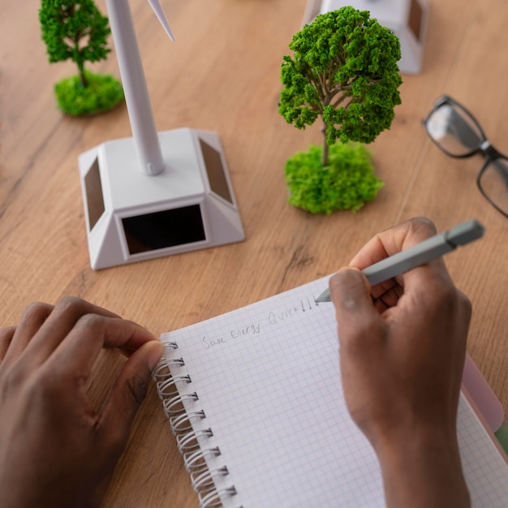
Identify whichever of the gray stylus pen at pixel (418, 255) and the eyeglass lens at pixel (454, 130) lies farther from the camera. The eyeglass lens.
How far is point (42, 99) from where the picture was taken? About 88.0 centimeters.
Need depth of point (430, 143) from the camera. About 84.8 centimeters.
